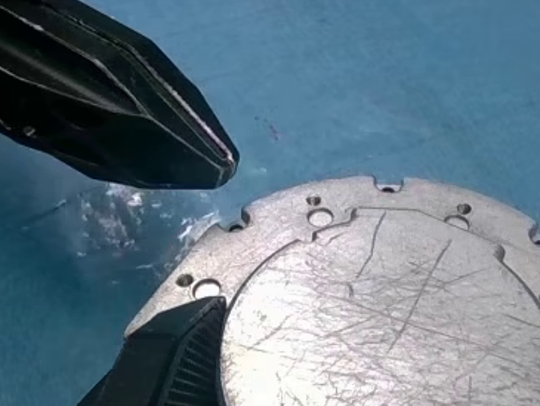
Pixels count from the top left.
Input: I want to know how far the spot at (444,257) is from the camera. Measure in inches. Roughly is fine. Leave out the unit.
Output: 4
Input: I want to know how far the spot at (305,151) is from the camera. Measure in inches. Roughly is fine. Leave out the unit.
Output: 8
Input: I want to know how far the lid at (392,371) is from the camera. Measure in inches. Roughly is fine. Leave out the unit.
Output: 3
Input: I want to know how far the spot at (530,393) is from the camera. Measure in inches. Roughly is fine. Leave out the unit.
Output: 3
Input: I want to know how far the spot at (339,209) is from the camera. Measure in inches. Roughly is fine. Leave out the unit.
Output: 5
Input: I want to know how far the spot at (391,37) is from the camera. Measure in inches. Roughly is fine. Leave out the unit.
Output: 10
